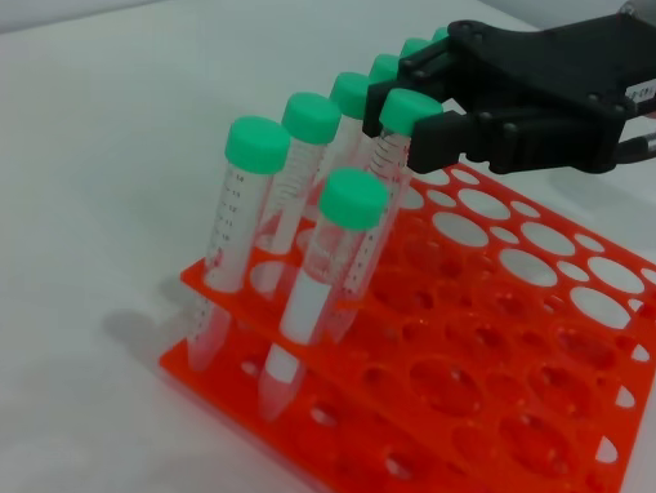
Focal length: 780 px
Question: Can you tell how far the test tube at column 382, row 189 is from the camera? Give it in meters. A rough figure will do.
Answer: 0.26

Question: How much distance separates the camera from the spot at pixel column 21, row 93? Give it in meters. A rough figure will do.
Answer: 0.46

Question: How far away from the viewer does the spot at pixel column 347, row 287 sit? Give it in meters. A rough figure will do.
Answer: 0.30

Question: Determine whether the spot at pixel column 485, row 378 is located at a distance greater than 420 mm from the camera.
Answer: no

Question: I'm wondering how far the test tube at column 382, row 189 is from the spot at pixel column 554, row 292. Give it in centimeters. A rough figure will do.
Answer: 16

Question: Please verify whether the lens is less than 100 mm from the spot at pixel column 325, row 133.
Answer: no

